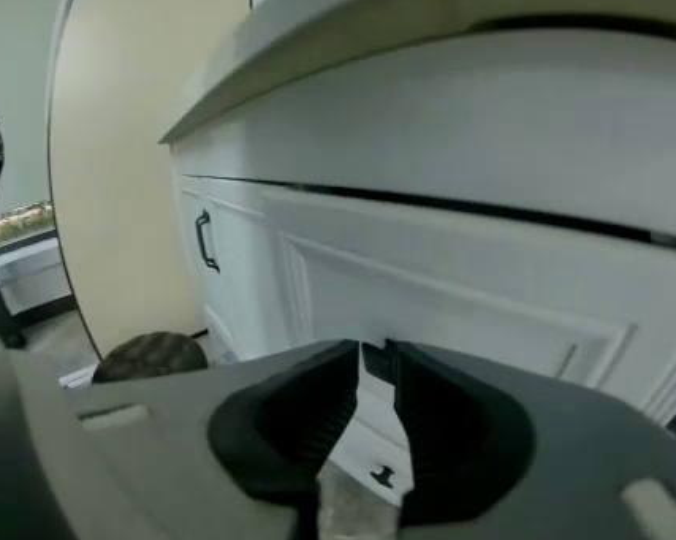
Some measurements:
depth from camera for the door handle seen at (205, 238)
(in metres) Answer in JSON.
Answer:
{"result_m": 0.469}
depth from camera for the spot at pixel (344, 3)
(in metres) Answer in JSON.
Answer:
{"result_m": 0.066}
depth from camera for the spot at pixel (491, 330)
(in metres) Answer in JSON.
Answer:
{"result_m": 0.109}
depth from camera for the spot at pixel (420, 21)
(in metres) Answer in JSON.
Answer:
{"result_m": 0.068}
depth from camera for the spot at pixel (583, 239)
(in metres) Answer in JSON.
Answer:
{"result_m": 0.068}
